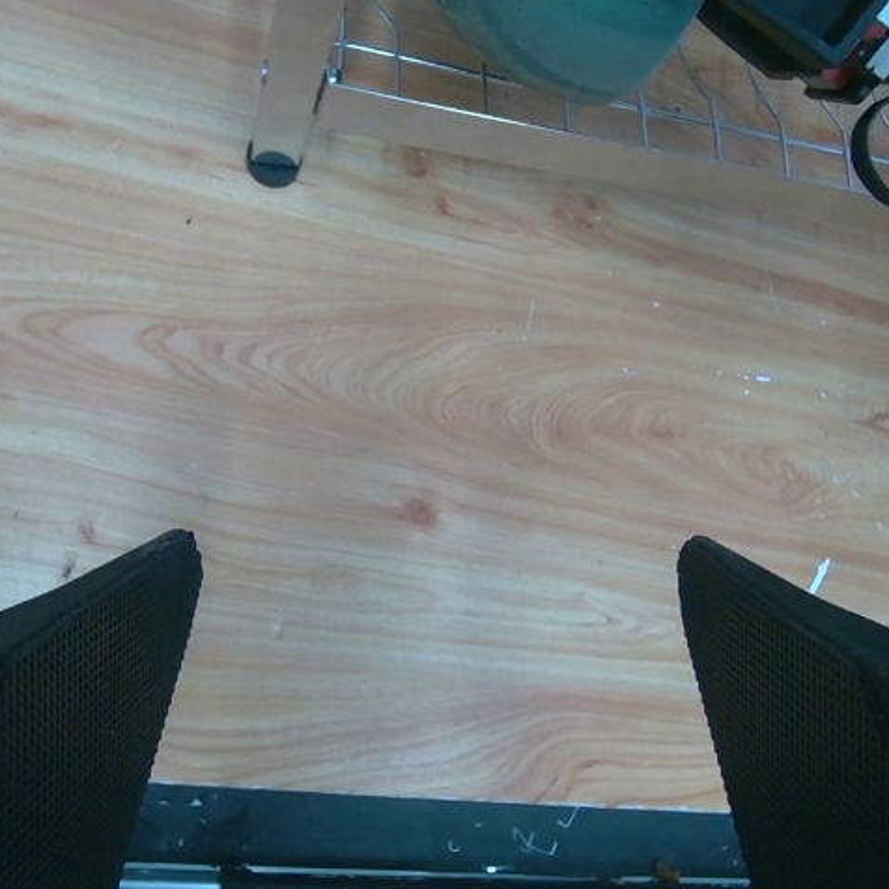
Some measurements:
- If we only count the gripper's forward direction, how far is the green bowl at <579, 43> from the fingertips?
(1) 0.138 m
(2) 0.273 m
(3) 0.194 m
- (3)
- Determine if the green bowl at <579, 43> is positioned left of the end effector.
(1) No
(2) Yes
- (1)
